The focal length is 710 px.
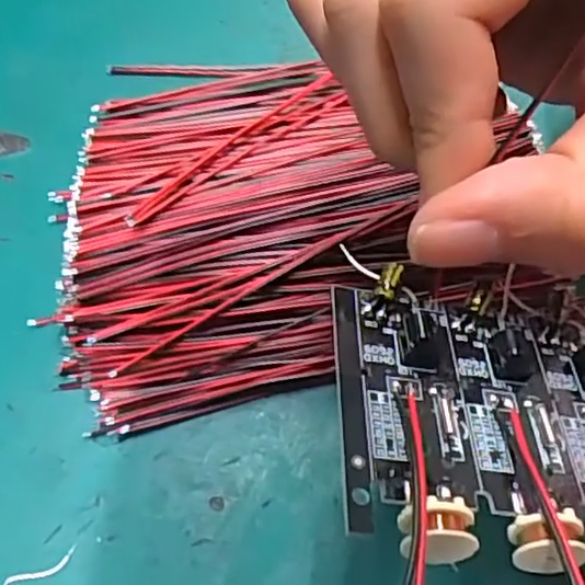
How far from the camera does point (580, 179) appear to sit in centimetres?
10.5

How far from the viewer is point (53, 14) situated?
0.876ft

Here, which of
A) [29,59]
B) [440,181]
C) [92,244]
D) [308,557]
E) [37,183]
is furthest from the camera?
[29,59]

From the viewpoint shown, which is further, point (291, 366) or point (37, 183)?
point (37, 183)

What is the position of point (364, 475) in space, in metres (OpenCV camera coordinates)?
(0.010, 0.024, 0.096)

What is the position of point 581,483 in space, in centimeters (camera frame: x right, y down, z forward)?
(4.2, 2.8, 10.4)

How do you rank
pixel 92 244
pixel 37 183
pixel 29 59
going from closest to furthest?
pixel 92 244 < pixel 37 183 < pixel 29 59

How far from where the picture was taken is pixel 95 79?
0.818ft

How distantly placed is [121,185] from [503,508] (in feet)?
0.46

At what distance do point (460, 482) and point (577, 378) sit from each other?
1.28 inches

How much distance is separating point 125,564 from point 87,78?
0.542ft

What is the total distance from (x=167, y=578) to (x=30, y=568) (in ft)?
0.10

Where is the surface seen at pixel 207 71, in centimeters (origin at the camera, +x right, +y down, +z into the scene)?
(-3.1, -7.9, 25.0)

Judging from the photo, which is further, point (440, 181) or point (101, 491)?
point (101, 491)

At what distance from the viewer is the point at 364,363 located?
0.11 metres

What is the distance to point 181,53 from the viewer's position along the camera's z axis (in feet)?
0.85

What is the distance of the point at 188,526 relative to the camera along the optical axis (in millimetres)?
172

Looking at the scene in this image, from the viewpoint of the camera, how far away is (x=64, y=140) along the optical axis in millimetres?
239

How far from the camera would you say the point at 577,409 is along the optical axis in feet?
0.37

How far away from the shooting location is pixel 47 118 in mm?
241

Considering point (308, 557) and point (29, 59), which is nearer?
point (308, 557)

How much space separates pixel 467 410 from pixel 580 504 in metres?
0.02

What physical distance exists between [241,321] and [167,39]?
133mm
